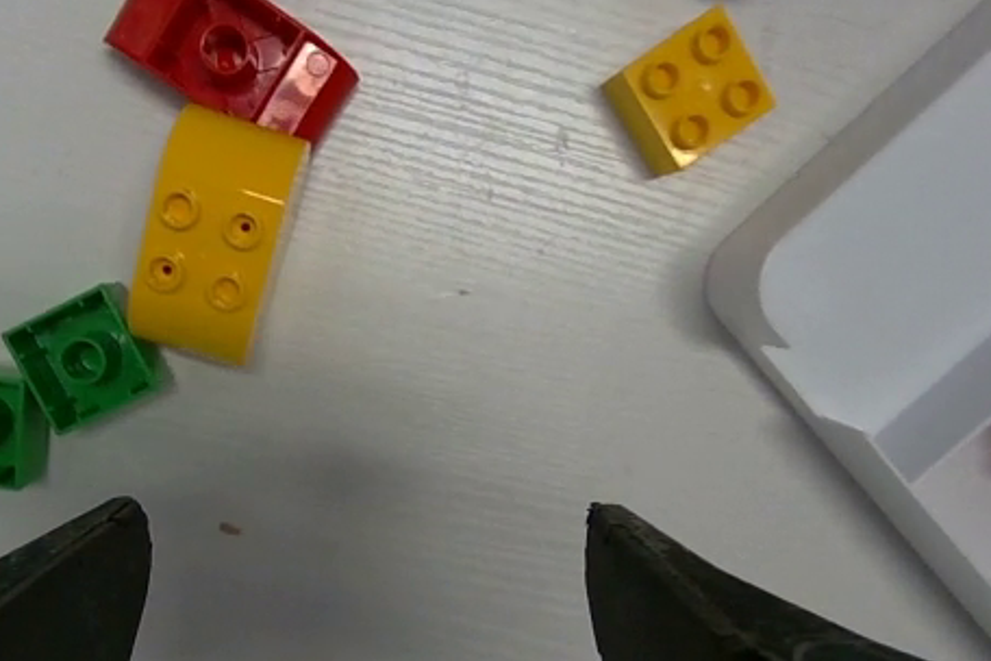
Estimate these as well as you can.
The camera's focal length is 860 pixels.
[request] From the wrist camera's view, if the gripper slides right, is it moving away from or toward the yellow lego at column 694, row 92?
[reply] Toward.
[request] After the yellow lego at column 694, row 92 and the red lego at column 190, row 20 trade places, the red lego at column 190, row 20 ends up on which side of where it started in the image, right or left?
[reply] Right.
